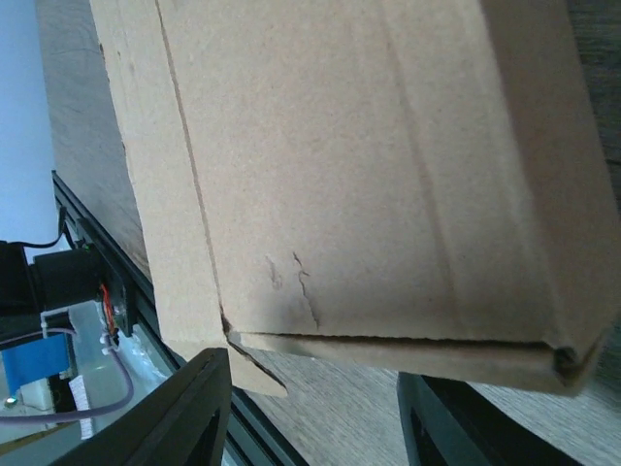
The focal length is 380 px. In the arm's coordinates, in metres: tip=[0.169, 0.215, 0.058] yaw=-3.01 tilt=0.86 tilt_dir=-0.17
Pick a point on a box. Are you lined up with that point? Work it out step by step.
Box: pixel (372, 183)
Spot straight below the gripper: (314, 369)
Offset right in the picture ≈ 0.021 m
Offset up in the picture ≈ 0.048 m
Picture right, in the arm's axes = (cos(yaw), sin(yaw)) = (cos(-3.01), sin(-3.01)) = (-0.991, -0.131)
Picture up, in the arm's axes = (-sin(yaw), cos(yaw)) = (0.131, -0.991)
Move = offset right × picture right + offset up × picture up = 0.021 × (-0.991, -0.131) + 0.048 × (0.131, -0.991) = (-0.015, -0.050) m
Target = tip + move = (0.169, 0.215) + (-0.015, -0.050) = (0.154, 0.165) m
Length of the move = √((-0.015)² + (-0.050)²) = 0.052 m
Lined up (within 0.02 m)? 0.052 ≥ 0.02, so no
